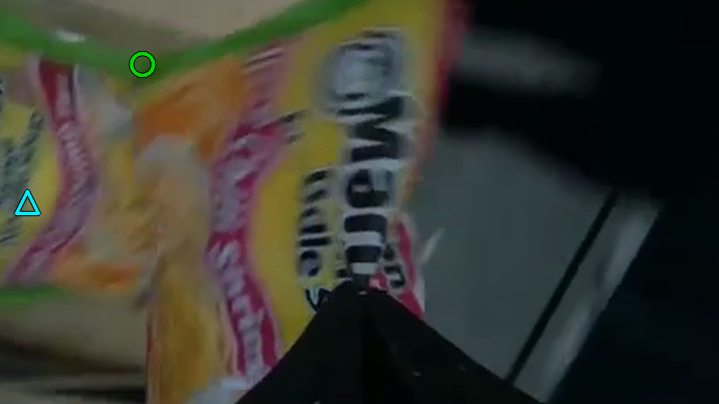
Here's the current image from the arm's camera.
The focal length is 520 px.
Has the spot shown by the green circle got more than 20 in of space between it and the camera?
No
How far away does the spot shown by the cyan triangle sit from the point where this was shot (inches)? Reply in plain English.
I'd estimate 10.4 in.
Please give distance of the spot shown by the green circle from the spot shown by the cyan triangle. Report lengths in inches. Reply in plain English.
About 3.9 in apart.
